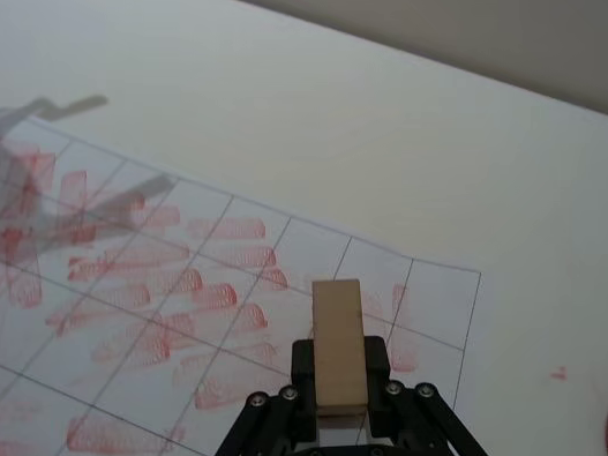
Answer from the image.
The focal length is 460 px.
Is it pixel 502,283 or pixel 40,454 that's closer to the camera?
Pixel 40,454
Give the depth of pixel 49,283 relative to the camera. Measure in cm. Round it.
About 21 centimeters
I want the one farther from the camera, pixel 144,245 or pixel 31,400.
Pixel 144,245
How far is pixel 510,252 from where the picture was taken (cm)? Round it.
About 24 centimeters
Estimate the camera's range to pixel 15,418. Measure in cm. Round it.
About 18 centimeters
